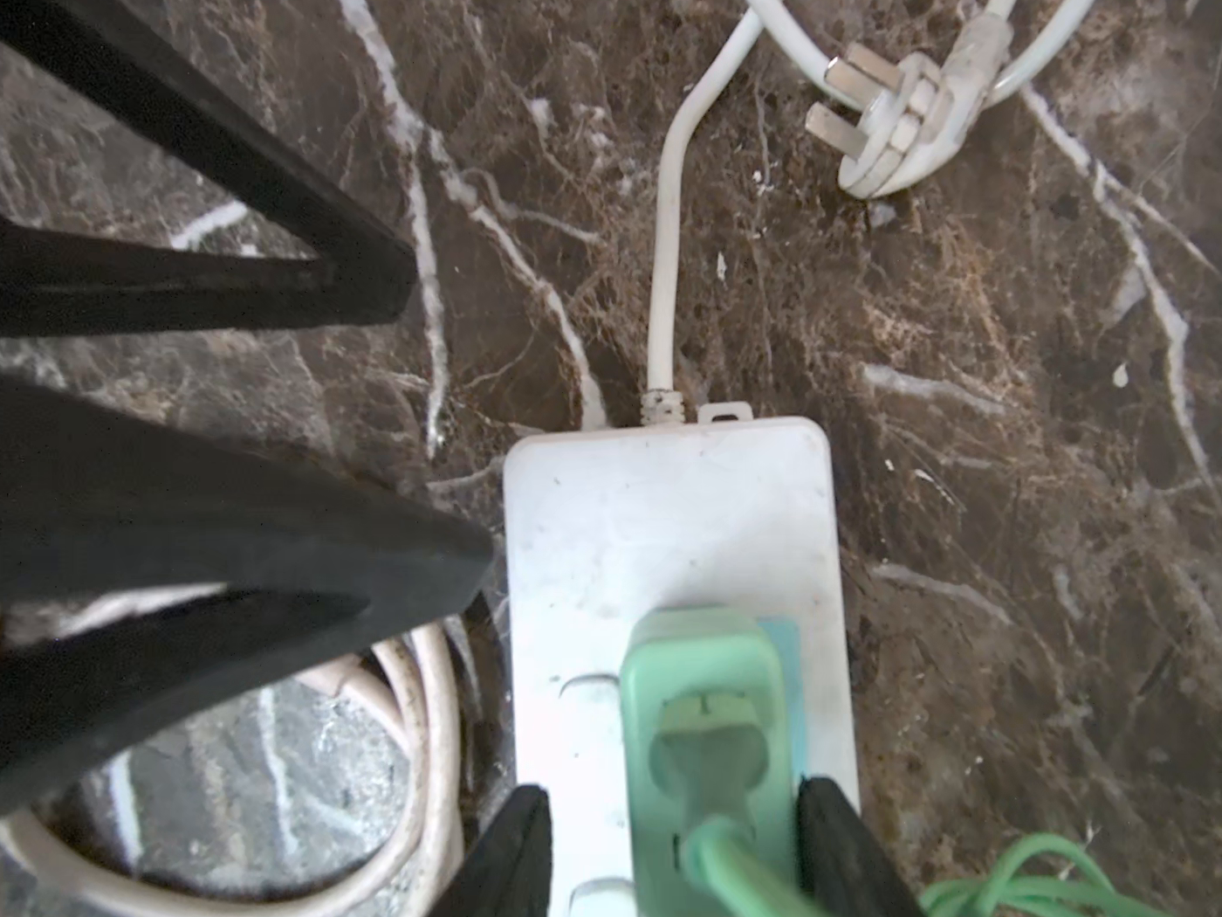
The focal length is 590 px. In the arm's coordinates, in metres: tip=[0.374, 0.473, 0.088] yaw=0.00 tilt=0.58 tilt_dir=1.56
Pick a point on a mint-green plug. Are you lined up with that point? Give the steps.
Mint-green plug: at (707, 756)
Going straight down, the gripper lands at: (666, 813)
Offset right in the image: about 0.005 m
Offset up in the image: about 0.012 m
Image right, in the arm's axes = (cos(yaw), sin(yaw)) = (cos(0.00), sin(0.00)) = (1.000, 0.000)
Image up, in the arm's axes = (-sin(yaw), cos(yaw)) = (0.000, 1.000)
Move = offset right * image right + offset up * image up = 0.005 * (1.000, 0.000) + 0.012 * (0.000, 1.000) = (0.005, 0.012) m
New position = tip + move = (0.374, 0.473) + (0.005, 0.012) = (0.379, 0.485) m
Distance to move = sqrt(0.005^2 + 0.012^2) = 0.013 m
Lined up (within 0.02 m)? 0.013 < 0.02, so yes
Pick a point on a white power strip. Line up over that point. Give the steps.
White power strip: at (653, 520)
Going straight down, the gripper lands at: (666, 813)
Offset right in the image: about -0.003 m
Offset up in the image: about 0.045 m
Image right, in the arm's axes = (cos(yaw), sin(yaw)) = (cos(0.00), sin(0.00)) = (1.000, 0.000)
Image up, in the arm's axes = (-sin(yaw), cos(yaw)) = (0.000, 1.000)
Move = offset right * image right + offset up * image up = -0.003 * (1.000, 0.000) + 0.045 * (0.000, 1.000) = (-0.003, 0.045) m
New position = tip + move = (0.374, 0.473) + (-0.003, 0.045) = (0.371, 0.518) m
Distance to move = sqrt((-0.003)^2 + 0.045^2) = 0.045 m
Lined up before moving (within 0.02 m)? 0.045 >= 0.02, so no
